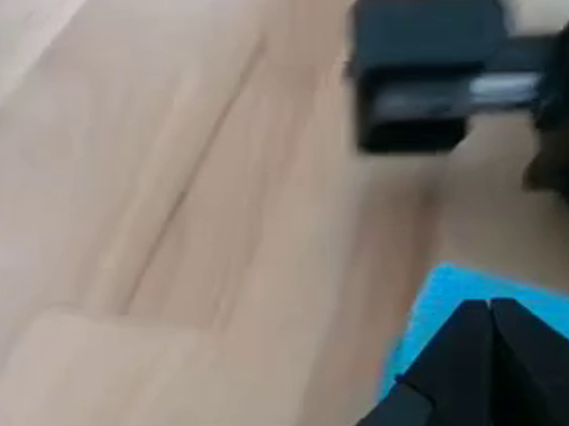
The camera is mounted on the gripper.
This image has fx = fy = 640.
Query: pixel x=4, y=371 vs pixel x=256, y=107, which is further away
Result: Pixel x=256, y=107.
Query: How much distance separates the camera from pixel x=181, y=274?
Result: 17.1 cm.
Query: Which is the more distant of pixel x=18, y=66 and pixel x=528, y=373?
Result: Pixel x=18, y=66.
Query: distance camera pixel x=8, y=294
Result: 17.4 cm.
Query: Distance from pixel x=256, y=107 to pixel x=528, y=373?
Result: 14.6 cm.
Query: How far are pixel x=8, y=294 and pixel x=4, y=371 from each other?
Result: 2.1 cm.
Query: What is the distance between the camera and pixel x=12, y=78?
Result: 22.4 cm.
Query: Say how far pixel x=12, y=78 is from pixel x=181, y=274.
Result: 9.8 cm.
